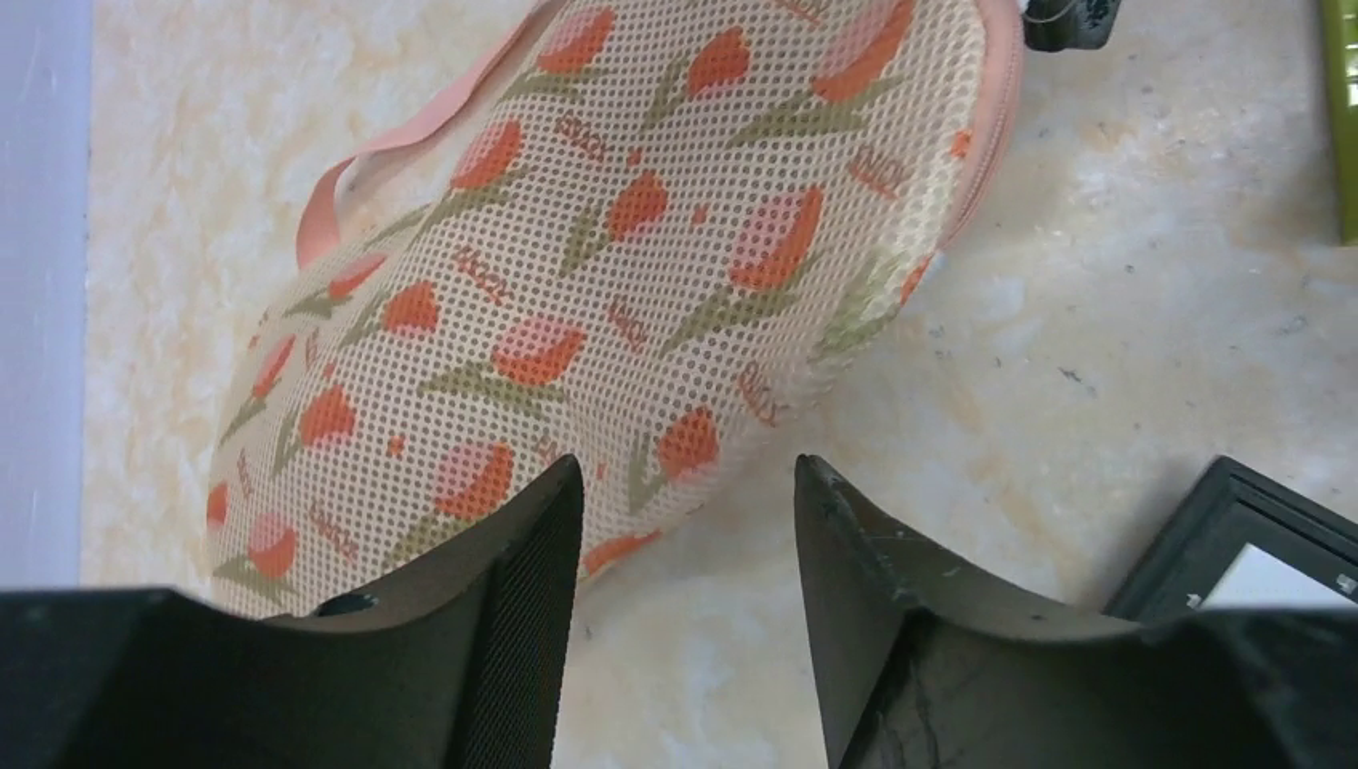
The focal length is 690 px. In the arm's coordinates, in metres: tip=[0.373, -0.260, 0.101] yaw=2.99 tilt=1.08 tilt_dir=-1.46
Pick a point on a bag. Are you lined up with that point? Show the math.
Bag: pixel (719, 177)
Where the gripper would land, going straight down: (732, 476)
Offset right in the image ≈ -0.003 m
Offset up in the image ≈ 0.076 m
Image right, in the arm's axes = (cos(yaw), sin(yaw)) = (cos(2.99), sin(2.99)) = (-0.989, 0.151)
Image up, in the arm's axes = (-sin(yaw), cos(yaw)) = (-0.151, -0.989)
Move = offset right × image right + offset up × image up = -0.003 × (-0.989, 0.151) + 0.076 × (-0.151, -0.989) = (-0.009, -0.076) m
Target = tip + move = (0.373, -0.260) + (-0.009, -0.076) = (0.364, -0.336) m
Length of the move = √((-0.009)² + (-0.076)²) = 0.077 m
Lined up (within 0.02 m)? 0.077 ≥ 0.02, so no
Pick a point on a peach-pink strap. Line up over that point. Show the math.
Peach-pink strap: pixel (317, 228)
Where the gripper would land, going straight down: (732, 476)
Offset right in the image ≈ -0.222 m
Offset up in the image ≈ 0.114 m
Image right, in the arm's axes = (cos(yaw), sin(yaw)) = (cos(2.99), sin(2.99)) = (-0.989, 0.151)
Image up, in the arm's axes = (-sin(yaw), cos(yaw)) = (-0.151, -0.989)
Move = offset right × image right + offset up × image up = -0.222 × (-0.989, 0.151) + 0.114 × (-0.151, -0.989) = (0.202, -0.146) m
Target = tip + move = (0.373, -0.260) + (0.202, -0.146) = (0.575, -0.406) m
Length of the move = √(0.202² + (-0.146)²) = 0.249 m
Lined up already (within 0.02 m)? 0.249 ≥ 0.02, so no
